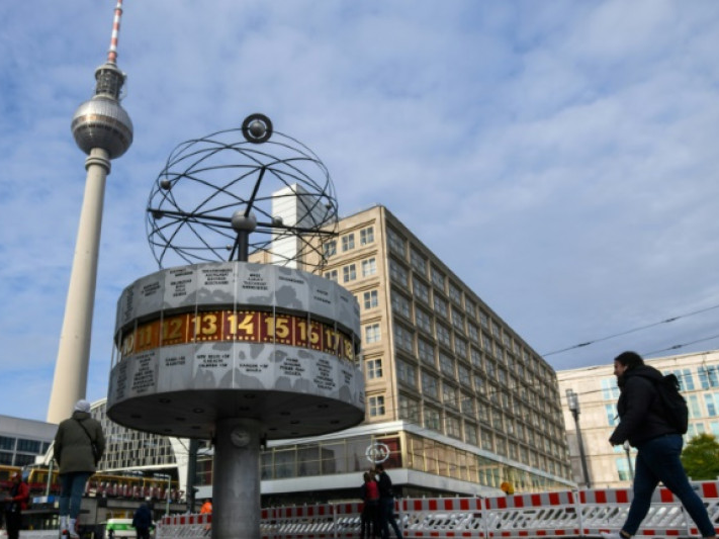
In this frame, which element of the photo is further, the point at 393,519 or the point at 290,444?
the point at 290,444

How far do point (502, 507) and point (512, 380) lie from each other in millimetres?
64384

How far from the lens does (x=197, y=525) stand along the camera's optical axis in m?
22.7

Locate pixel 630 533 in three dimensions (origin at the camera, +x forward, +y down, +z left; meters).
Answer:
(6.94, 2.85, -2.92)

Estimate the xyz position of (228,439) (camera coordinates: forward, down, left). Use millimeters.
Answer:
(15508, 4193, 3247)

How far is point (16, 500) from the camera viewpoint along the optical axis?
1330 cm

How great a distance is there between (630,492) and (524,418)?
6608 cm

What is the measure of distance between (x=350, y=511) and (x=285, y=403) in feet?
17.9

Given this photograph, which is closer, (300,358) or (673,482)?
(673,482)

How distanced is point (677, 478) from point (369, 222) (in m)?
48.3

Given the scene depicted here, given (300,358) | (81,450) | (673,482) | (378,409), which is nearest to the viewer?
(673,482)

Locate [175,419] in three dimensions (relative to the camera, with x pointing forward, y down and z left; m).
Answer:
(16.25, 3.88, 4.77)

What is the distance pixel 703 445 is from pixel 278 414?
214ft

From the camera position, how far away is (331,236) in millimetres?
19170

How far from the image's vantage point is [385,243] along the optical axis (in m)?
52.7

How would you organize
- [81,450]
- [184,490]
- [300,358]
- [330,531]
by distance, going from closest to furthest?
1. [81,450]
2. [300,358]
3. [330,531]
4. [184,490]

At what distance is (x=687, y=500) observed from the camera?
21.3 ft

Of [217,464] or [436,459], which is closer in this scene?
[217,464]

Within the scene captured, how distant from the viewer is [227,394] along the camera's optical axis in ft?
46.1

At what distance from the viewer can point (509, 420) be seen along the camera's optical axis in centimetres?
7121

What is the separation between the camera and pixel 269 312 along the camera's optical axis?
14.6 meters

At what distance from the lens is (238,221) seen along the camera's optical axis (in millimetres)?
17460

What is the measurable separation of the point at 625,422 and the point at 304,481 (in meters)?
44.5
